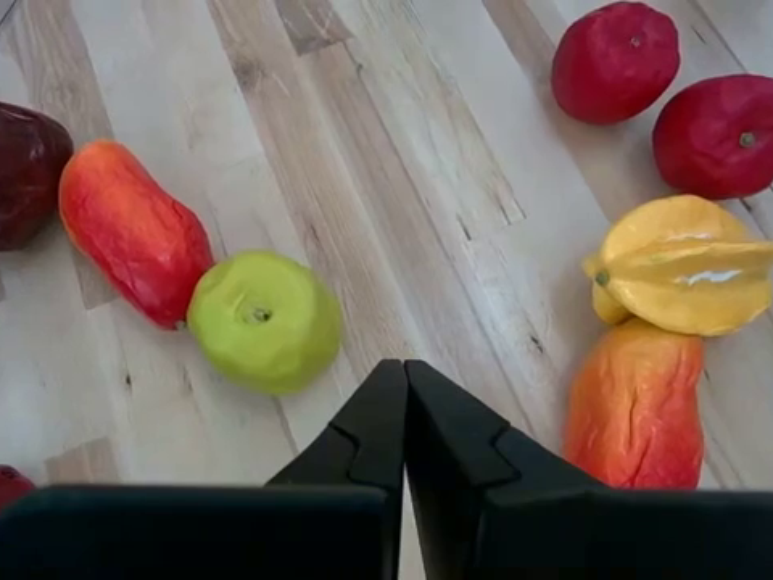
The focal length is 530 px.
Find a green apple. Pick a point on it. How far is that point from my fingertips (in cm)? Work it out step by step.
Where the fingertips would meet: at (405, 381), depth ≈ 10.9 cm
Green apple: at (264, 313), depth ≈ 24.0 cm
Ahead = object depth - fingertip depth = 24.0 - 10.9 = 13.1 cm
Right of the fingertips ≈ -5.1 cm
Down from the fingertips ≈ -0.9 cm
Distance = sqrt(ahead^2 + right^2 + down^2) = sqrt(13.1^2 + (-5.1)^2 + (-0.9)^2) = 14.1 cm
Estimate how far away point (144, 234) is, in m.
0.265
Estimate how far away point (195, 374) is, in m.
0.296
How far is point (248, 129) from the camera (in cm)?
33.6
